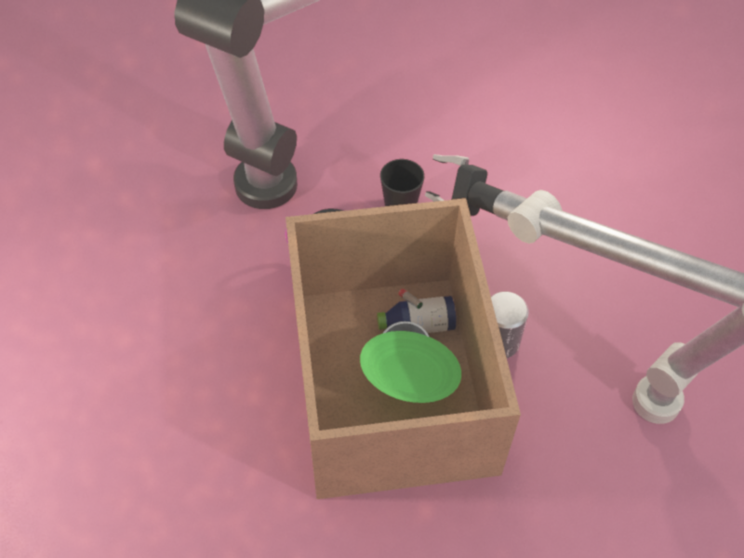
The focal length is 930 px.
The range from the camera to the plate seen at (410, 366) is 1.5 meters.
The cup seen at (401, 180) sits 1.8 meters from the camera.
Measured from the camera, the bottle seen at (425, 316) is 1.6 meters away.
